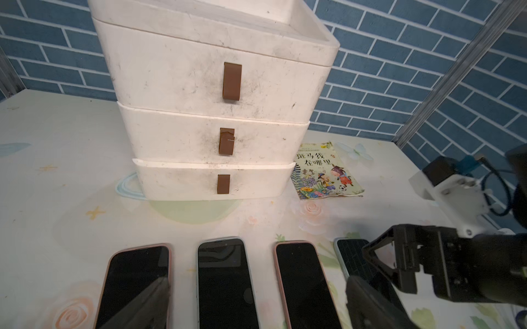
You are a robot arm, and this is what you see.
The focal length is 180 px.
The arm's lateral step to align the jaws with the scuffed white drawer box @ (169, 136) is 0.12 m left.
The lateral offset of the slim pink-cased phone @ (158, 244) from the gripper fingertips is 0.14 m left.
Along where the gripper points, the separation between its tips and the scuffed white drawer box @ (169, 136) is 0.19 m.
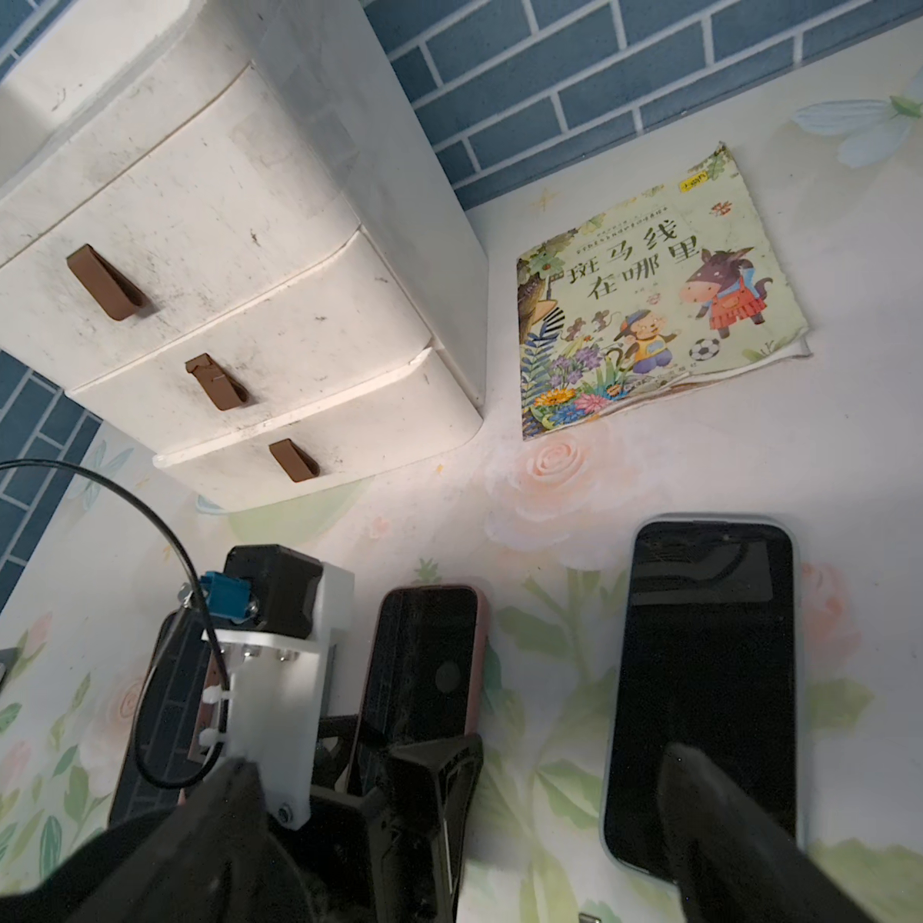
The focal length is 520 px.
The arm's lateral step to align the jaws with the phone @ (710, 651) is 0.12 m right.
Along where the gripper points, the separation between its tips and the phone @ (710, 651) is 0.12 m.
